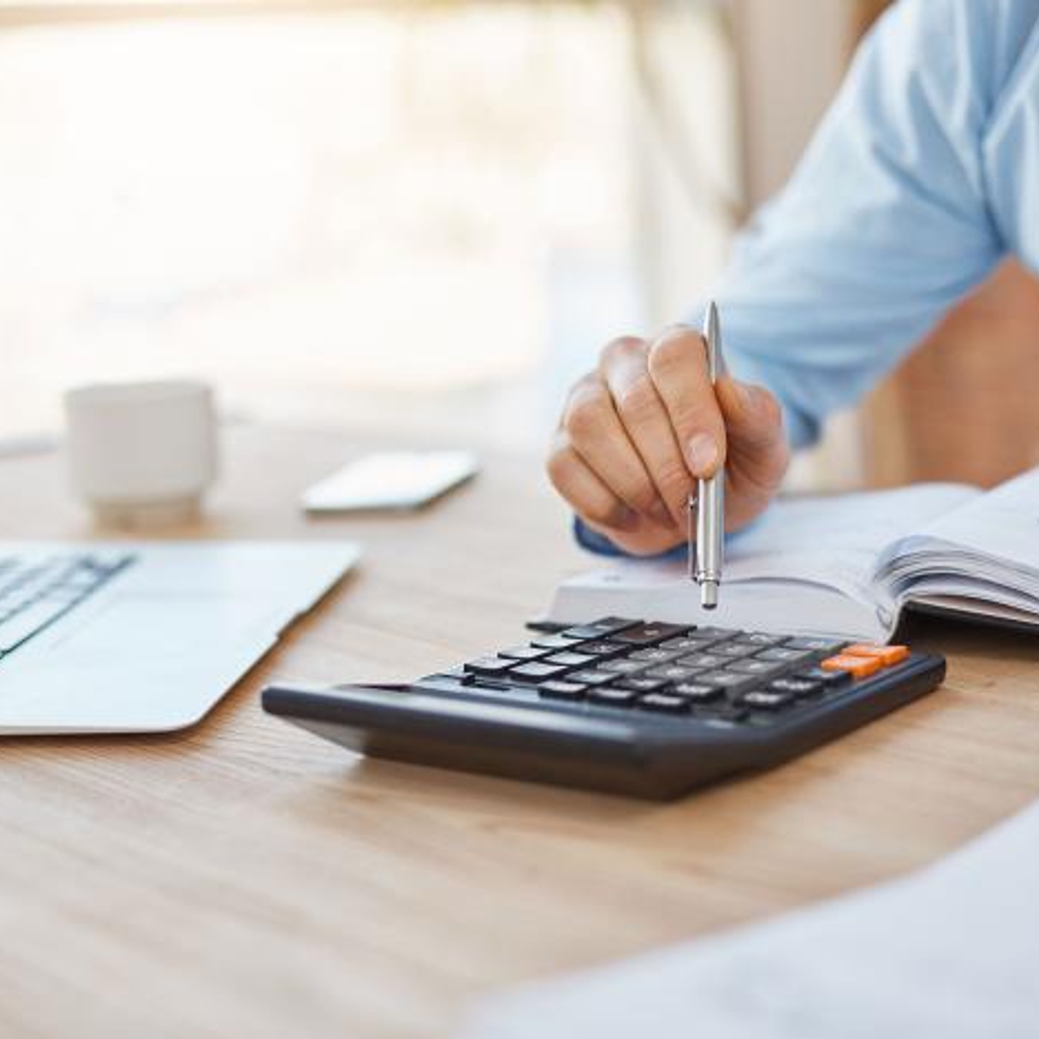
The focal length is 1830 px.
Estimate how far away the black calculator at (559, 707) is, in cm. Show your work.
Endpoints: (261, 699), (942, 661)
Actual size ≈ 27.2 cm
Size in the image = √((942 - 261)² + (699 - 661)²) = 682 px
Distance from the camera = focal length × actual size / size in the image = 1830 × 27.2 / 682 = 73.0 cm
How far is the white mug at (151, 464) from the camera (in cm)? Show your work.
Endpoints: (67, 454), (218, 454)
Actual size ≈ 11.2 cm
Size in the image = 218 - 67 = 151 px
Distance from the camera = focal length × actual size / size in the image = 1830 × 11.2 / 151 = 135.7 cm
